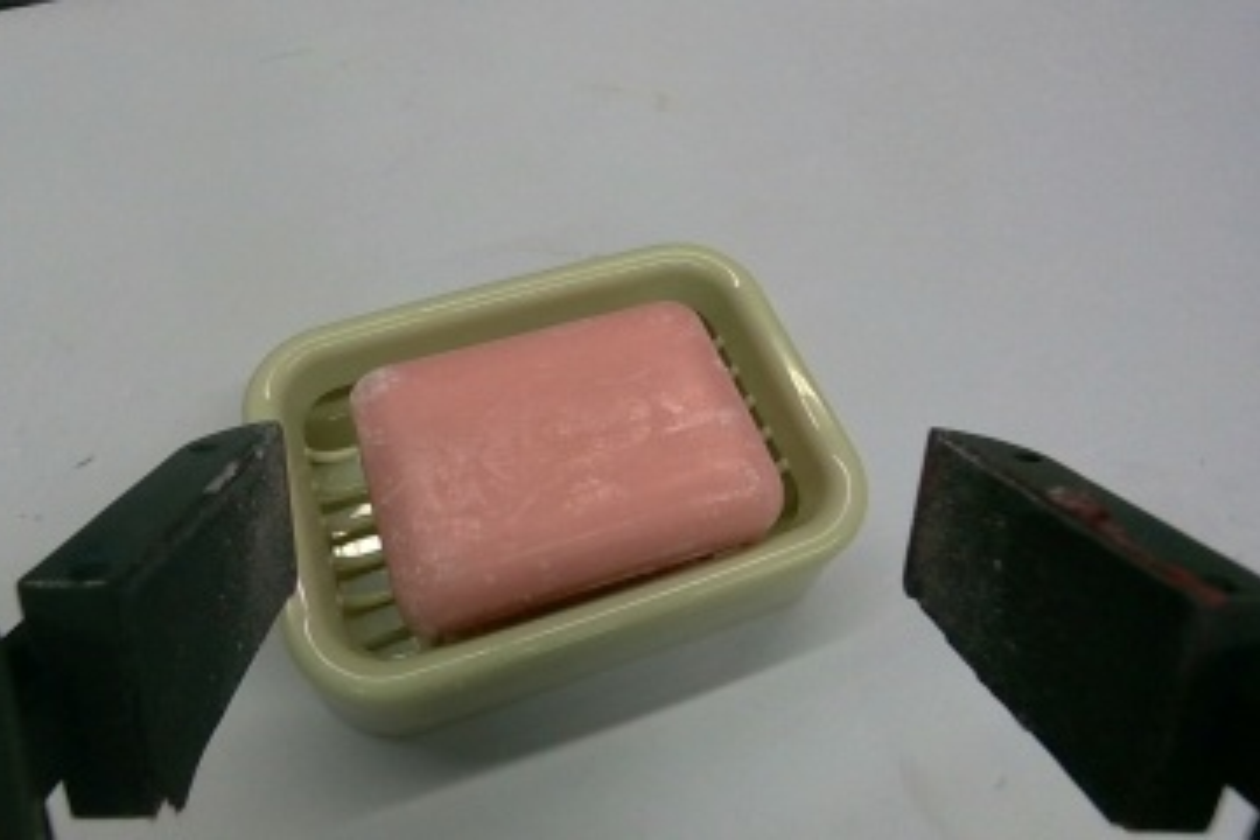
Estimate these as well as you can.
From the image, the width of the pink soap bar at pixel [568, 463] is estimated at 5.2 cm.
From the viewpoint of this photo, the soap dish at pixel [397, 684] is 13.7 cm away.
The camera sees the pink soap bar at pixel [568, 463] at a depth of 14.5 cm.
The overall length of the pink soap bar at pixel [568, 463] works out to 7.4 cm.
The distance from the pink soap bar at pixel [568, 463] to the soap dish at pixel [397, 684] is 5.1 cm.
